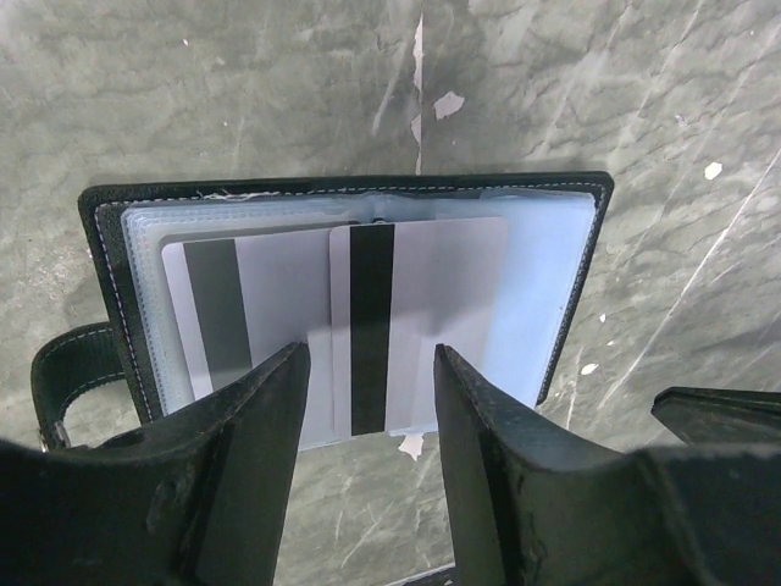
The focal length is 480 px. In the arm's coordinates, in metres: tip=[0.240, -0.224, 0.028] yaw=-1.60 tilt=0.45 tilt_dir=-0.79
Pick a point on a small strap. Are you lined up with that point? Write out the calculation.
Small strap: pixel (79, 360)
Going straight down, the gripper lands at: (384, 339)
Gap right in the image ≈ -0.091 m
Gap up in the image ≈ 0.004 m
Image right, in the arm's axes = (cos(yaw), sin(yaw)) = (cos(-1.60), sin(-1.60)) = (-0.029, -1.000)
Image up, in the arm's axes = (-sin(yaw), cos(yaw)) = (1.000, -0.029)
Move = gap right × image right + gap up × image up = -0.091 × (-0.029, -1.000) + 0.004 × (1.000, -0.029) = (0.007, 0.091) m
Target = tip + move = (0.240, -0.224) + (0.007, 0.091) = (0.247, -0.133) m
Distance to move = √(0.007² + 0.091²) = 0.091 m
Lined up (within 0.02 m)? 0.091 ≥ 0.02, so no
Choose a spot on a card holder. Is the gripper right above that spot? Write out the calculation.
Card holder: pixel (104, 204)
Going straight down, the gripper lands at: (384, 339)
Gap right in the image ≈ -0.071 m
Gap up in the image ≈ 0.051 m
Image right, in the arm's axes = (cos(yaw), sin(yaw)) = (cos(-1.60), sin(-1.60)) = (-0.029, -1.000)
Image up, in the arm's axes = (-sin(yaw), cos(yaw)) = (1.000, -0.029)
Move = gap right × image right + gap up × image up = -0.071 × (-0.029, -1.000) + 0.051 × (1.000, -0.029) = (0.053, 0.070) m
Target = tip + move = (0.240, -0.224) + (0.053, 0.070) = (0.293, -0.154) m
Distance to move = √(0.053² + 0.070²) = 0.088 m
Lined up (within 0.02 m)? 0.088 ≥ 0.02, so no
